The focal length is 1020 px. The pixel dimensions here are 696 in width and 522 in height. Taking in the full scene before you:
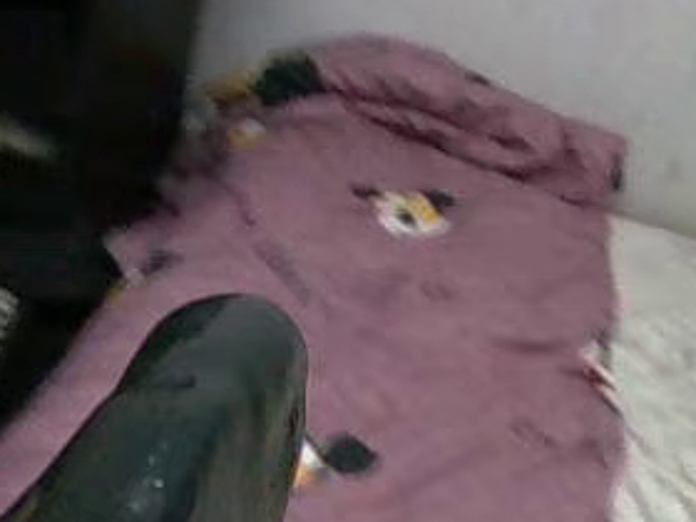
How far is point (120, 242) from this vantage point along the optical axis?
3.984 ft

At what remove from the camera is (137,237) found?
4.081ft

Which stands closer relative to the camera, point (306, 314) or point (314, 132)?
point (306, 314)

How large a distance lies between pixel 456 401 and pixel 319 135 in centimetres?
52.1

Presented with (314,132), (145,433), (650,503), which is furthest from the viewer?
(314,132)

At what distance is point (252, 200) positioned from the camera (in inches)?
42.25

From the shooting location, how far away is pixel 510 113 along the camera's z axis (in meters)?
1.298

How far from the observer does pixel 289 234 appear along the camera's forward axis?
1017 mm

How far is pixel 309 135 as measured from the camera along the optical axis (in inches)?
49.69

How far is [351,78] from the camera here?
131.4cm

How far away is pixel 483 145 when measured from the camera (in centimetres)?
129.8

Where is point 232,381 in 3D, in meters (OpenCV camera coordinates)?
(-0.009, 0.010, 0.081)

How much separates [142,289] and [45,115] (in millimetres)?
277

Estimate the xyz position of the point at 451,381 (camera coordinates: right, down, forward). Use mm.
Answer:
(88, 103, 860)

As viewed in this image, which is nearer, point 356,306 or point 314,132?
point 356,306

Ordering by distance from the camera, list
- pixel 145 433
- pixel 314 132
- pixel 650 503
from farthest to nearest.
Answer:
pixel 314 132, pixel 650 503, pixel 145 433

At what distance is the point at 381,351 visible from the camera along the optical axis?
87.8 centimetres

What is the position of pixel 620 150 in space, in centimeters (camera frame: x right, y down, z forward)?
(35.0, -14.4, 127.3)

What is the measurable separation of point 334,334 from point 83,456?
0.817 m

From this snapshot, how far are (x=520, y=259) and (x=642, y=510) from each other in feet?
1.227

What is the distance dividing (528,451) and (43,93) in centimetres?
61.6

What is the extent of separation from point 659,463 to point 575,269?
0.308 m
